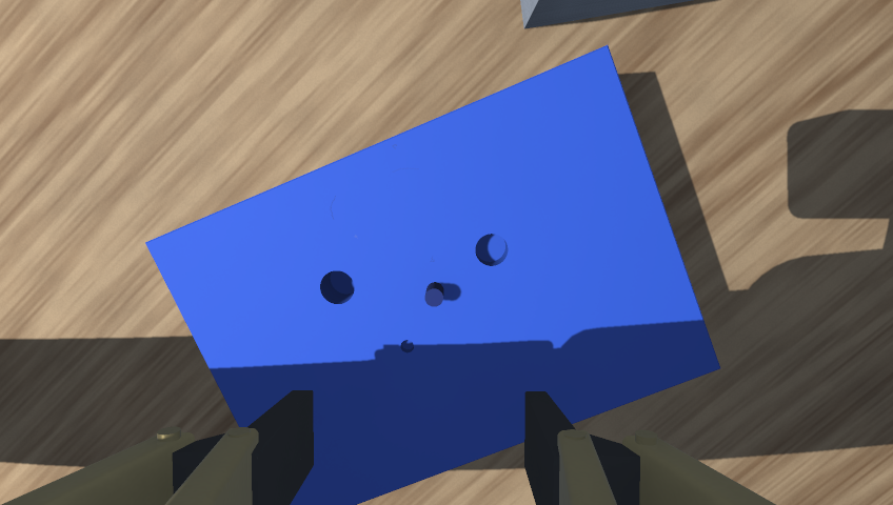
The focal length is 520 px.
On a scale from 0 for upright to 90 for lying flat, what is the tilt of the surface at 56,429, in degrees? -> 90
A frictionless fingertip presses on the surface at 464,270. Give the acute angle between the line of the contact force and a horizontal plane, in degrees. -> 90
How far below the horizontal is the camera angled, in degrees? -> 81
